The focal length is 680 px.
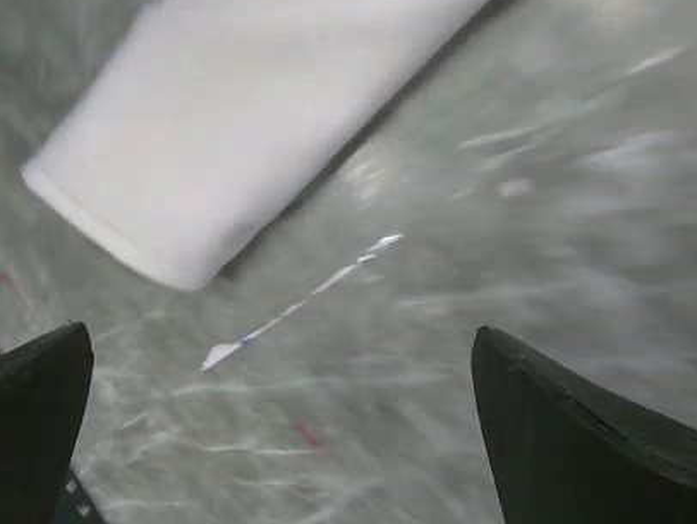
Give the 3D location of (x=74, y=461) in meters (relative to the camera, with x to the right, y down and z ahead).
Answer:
(-0.138, 0.101, 0.331)

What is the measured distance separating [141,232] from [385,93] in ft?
0.34

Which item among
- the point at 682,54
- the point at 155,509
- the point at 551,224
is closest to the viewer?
the point at 682,54

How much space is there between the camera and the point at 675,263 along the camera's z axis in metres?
0.22

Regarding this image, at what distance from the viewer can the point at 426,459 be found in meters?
0.27

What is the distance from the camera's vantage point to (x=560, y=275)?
0.23 meters

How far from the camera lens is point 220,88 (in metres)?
0.23

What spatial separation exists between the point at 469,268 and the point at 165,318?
0.14m

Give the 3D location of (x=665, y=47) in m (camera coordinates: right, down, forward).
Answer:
(0.096, -0.065, 0.211)

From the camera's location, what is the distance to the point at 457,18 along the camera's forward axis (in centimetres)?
21.4

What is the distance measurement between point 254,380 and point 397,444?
0.07 m

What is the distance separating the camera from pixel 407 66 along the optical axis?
8.80 inches

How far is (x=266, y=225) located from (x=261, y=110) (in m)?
0.05

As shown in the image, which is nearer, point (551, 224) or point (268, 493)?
point (551, 224)

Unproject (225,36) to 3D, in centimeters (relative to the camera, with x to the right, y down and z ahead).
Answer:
(-4.2, -7.7, 22.8)

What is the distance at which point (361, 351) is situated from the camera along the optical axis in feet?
0.87

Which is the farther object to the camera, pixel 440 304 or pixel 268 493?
pixel 268 493

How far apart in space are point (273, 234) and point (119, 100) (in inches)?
3.05

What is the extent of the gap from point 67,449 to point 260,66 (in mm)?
142

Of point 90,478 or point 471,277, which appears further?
point 90,478

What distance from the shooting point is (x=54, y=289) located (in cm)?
31.3

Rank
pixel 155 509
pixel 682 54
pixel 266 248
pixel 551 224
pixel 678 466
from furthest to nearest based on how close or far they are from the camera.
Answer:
pixel 155 509 > pixel 266 248 > pixel 551 224 > pixel 682 54 > pixel 678 466

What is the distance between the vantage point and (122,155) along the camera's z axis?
0.25 metres
